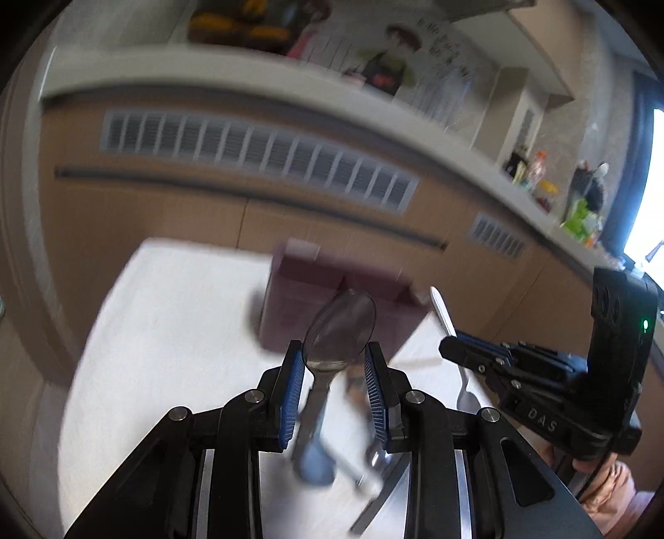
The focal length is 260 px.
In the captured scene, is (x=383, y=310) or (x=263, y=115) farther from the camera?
(x=263, y=115)

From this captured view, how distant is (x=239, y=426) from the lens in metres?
0.06

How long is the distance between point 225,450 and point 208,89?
0.42 meters

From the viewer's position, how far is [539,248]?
643 millimetres

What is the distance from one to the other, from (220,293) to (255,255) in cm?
13.3

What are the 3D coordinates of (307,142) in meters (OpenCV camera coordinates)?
(-0.040, -0.217, 0.359)

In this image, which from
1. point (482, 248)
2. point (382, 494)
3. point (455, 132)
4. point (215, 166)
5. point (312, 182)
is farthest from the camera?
point (455, 132)

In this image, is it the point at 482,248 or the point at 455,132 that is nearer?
the point at 482,248

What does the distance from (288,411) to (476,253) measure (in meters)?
0.65

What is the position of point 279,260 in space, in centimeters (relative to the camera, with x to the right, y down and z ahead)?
(-5.7, -2.2, 26.5)

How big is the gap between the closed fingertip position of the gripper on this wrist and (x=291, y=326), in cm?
13.5

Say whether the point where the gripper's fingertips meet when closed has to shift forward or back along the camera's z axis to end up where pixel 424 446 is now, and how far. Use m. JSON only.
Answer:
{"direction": "back", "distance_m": 0.075}

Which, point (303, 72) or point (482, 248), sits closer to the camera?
point (303, 72)

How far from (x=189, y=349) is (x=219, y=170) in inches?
10.72

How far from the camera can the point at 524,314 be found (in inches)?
26.80

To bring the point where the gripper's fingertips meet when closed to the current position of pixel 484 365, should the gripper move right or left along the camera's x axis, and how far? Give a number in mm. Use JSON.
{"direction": "right", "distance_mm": 109}

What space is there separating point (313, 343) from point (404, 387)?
0.05 m

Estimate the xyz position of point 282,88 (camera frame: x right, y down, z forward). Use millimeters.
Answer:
(-70, -270, 279)

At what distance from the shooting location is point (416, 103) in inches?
32.25

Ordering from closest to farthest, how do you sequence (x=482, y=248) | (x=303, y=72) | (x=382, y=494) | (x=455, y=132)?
(x=382, y=494)
(x=303, y=72)
(x=482, y=248)
(x=455, y=132)

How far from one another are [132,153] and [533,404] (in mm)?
557

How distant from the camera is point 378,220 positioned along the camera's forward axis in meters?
0.47

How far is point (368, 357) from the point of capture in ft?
0.36

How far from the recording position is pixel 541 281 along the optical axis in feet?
2.07

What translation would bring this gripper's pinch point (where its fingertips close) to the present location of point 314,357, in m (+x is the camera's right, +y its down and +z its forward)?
(-0.009, 0.002, -0.011)

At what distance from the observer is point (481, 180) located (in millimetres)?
436

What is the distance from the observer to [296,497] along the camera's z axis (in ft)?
0.52
